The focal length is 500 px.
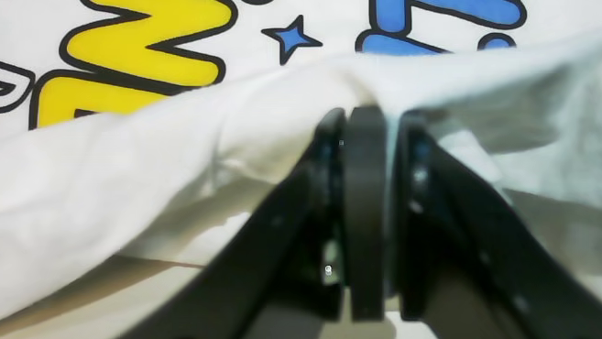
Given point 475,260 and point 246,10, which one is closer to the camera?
point 475,260

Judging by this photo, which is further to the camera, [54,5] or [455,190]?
[54,5]

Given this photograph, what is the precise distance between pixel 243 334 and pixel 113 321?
137 millimetres

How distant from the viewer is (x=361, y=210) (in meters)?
0.098

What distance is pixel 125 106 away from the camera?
0.716 ft

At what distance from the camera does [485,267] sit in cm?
7.0

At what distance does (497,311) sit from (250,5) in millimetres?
188

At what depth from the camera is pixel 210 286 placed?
0.246 ft

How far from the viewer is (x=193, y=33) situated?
22.3 centimetres

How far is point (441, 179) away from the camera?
0.091m

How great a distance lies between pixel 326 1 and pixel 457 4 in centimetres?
5.8

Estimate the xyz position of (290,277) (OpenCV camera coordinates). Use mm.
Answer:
(-1, 17, 80)

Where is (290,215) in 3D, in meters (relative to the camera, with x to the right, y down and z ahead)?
(-0.001, 0.008, 0.088)

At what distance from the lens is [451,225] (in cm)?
8.2

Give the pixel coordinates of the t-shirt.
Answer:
(561, 141)

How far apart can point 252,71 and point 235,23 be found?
0.077 ft

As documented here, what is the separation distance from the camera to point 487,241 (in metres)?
0.074

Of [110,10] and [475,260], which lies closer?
[475,260]
